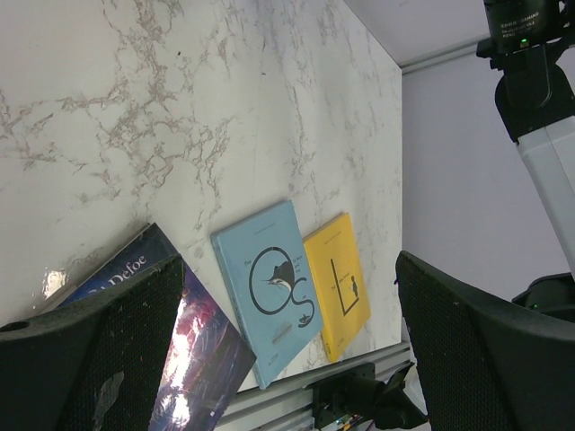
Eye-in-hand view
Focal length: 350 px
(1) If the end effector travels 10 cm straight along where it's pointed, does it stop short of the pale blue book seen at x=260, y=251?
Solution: Yes
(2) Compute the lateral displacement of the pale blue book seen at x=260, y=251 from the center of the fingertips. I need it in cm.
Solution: 4 left
